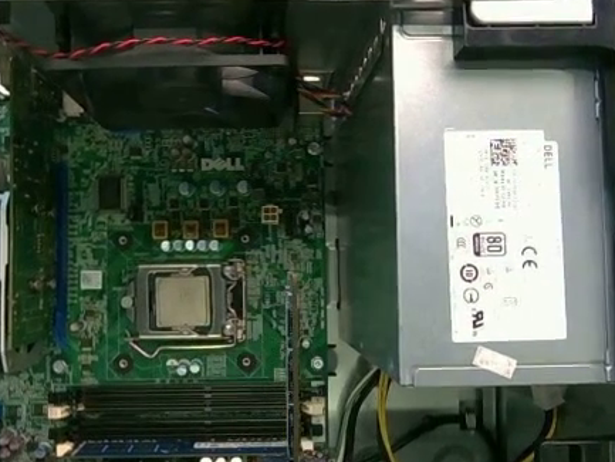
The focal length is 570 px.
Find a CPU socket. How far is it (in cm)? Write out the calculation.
Location: (182, 300)
Endpoints: (134, 300), (245, 300)
Size in the image = 245 - 134 = 111 px
Real size ≈ 6.7 cm
Depth = focal length × real size / size in the image = 570 × 6.7 / 111 = 34.4 cm
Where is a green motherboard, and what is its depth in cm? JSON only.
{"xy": [176, 218], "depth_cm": 34.6}
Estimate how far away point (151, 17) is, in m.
0.204
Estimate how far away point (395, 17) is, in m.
0.210
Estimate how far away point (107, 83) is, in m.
0.226
